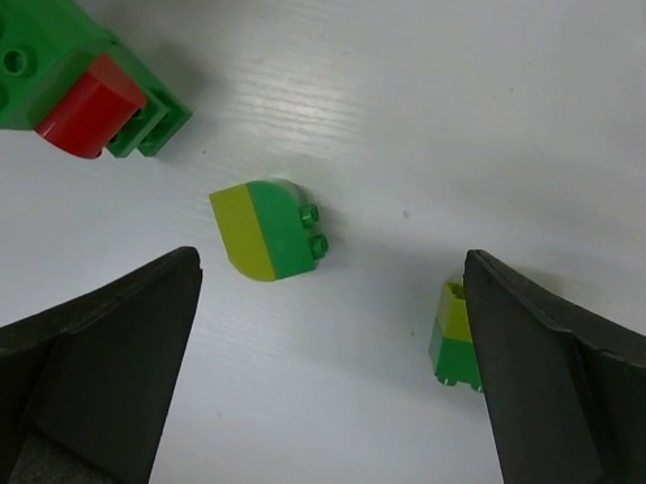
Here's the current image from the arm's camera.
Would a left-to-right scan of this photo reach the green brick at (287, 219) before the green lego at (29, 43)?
no
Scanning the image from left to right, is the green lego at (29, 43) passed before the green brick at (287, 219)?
yes
